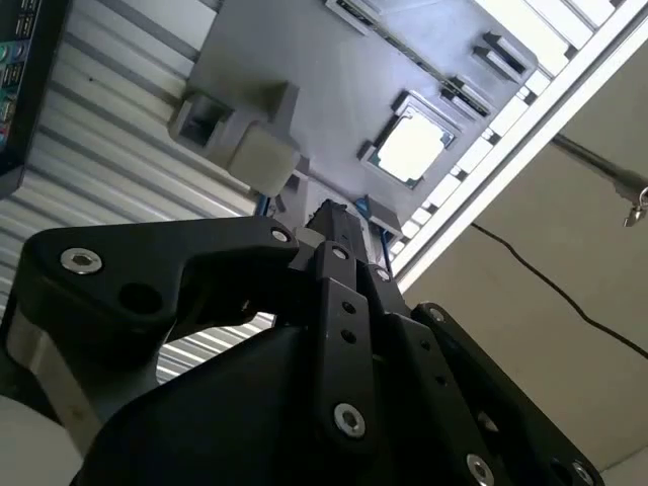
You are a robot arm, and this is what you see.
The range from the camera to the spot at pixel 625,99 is 107.7 centimetres.
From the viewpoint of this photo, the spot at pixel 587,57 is 30.0 centimetres away.
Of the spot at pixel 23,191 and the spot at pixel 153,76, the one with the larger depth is the spot at pixel 23,191.
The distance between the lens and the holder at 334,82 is 30.4 centimetres.
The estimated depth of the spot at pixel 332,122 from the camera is 31.9 centimetres.
